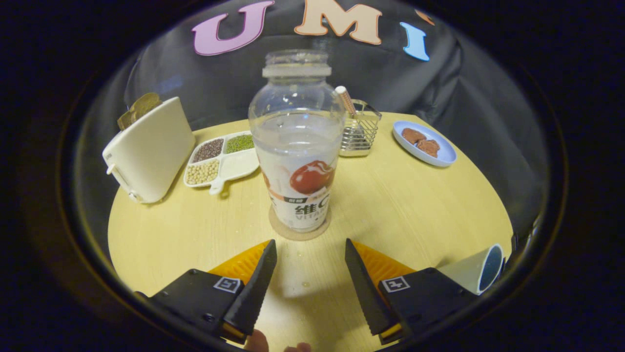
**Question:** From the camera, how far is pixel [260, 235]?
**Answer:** approximately 18.1 cm

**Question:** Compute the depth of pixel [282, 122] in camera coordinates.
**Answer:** approximately 7.4 cm

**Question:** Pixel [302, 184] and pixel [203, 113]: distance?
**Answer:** approximately 57.7 cm

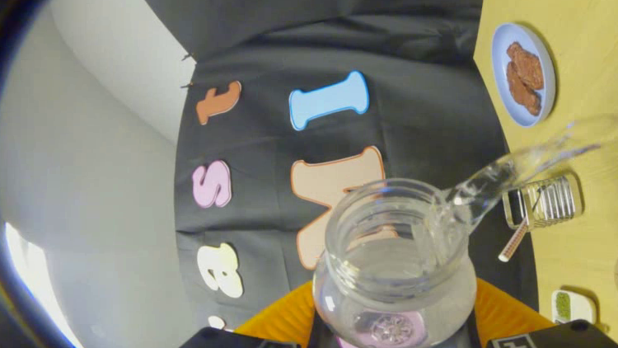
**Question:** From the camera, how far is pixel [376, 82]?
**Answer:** approximately 79.9 cm

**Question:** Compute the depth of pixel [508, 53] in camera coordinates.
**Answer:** approximately 31.6 cm

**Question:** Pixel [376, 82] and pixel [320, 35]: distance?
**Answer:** approximately 41.5 cm

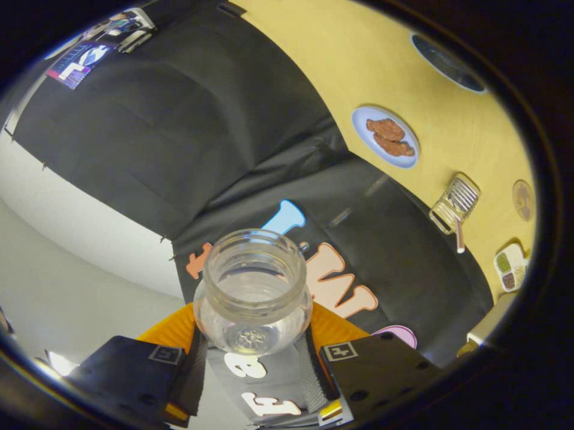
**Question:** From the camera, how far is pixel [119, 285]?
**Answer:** approximately 188.1 cm

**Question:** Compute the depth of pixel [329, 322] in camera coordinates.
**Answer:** approximately 10.3 cm

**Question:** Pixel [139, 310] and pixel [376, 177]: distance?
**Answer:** approximately 317.4 cm

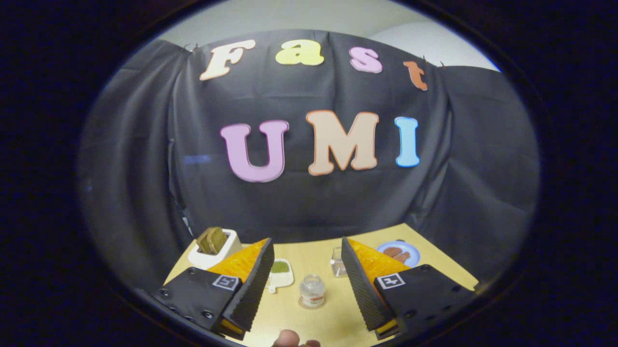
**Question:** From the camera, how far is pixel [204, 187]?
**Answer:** approximately 61.9 cm

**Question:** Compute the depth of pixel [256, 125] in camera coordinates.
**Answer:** approximately 59.3 cm

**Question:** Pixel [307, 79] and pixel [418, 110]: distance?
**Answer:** approximately 67.0 cm

